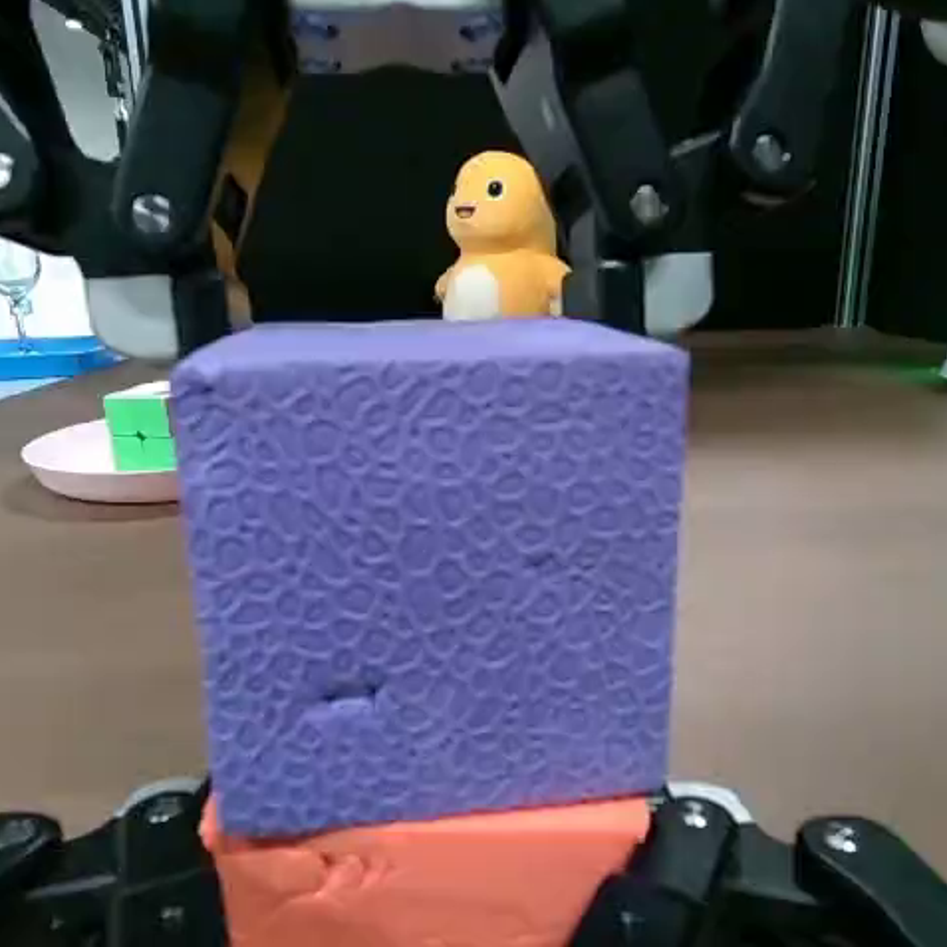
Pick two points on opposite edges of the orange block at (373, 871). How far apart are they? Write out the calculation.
Actual size ≈ 4.8 cm
Edge pixels: (219, 871), (610, 873)
Size in the image = √((610 - 219)² + (873 - 871)²) = 391 px
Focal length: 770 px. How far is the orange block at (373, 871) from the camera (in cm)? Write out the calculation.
Depth = focal length · actual size / size in the image = 770 · 4.8 / 391 = 9.5 cm
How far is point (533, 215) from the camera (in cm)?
79.8
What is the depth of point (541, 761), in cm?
9.3
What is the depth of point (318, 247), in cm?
127.1
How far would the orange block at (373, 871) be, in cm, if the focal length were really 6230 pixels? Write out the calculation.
Depth = focal length · actual size / size in the image = 6230 · 4.8 / 391 = 76.5 cm
